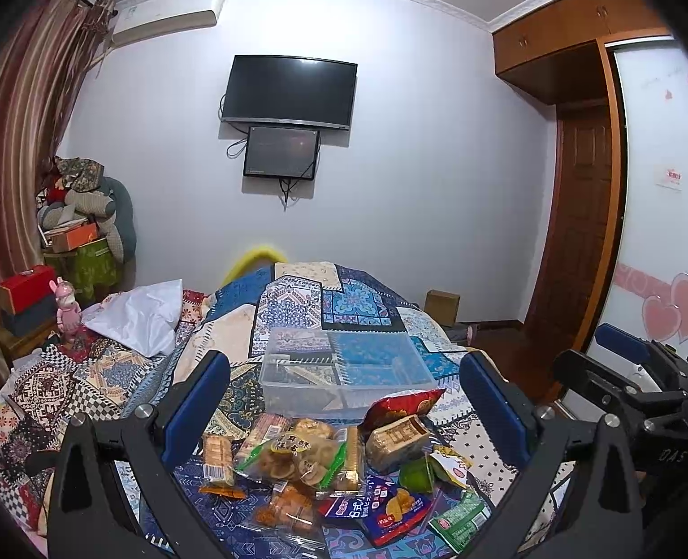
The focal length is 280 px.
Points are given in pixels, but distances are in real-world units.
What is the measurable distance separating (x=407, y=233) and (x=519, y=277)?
113.2cm

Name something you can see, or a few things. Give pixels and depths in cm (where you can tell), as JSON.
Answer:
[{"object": "snack packets", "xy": [300, 454], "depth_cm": 23.0}, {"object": "door", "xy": [582, 226]}, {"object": "soft patterned cloth quilt", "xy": [300, 306], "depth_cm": 71.5}]

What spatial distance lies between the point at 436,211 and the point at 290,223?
3.012 feet

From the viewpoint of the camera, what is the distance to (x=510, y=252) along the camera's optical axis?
1.87 meters

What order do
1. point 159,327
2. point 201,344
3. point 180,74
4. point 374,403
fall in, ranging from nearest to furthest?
point 374,403, point 201,344, point 159,327, point 180,74

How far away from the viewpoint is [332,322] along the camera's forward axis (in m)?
0.71

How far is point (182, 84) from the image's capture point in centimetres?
113.5

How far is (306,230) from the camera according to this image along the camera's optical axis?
1569 mm

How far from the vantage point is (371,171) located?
1.51m

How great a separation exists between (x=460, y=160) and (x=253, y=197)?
4.352ft

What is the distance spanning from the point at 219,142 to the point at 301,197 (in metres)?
0.59

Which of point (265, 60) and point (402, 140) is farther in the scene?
point (402, 140)

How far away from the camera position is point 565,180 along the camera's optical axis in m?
1.53

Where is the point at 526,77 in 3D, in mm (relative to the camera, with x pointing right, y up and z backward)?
(1310, 1435, -1234)

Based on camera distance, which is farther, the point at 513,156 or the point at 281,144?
the point at 513,156

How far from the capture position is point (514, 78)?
1315 mm

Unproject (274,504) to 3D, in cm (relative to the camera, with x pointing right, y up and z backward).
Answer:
(-6.7, -21.8, -19.5)

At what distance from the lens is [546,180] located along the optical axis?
5.658 feet
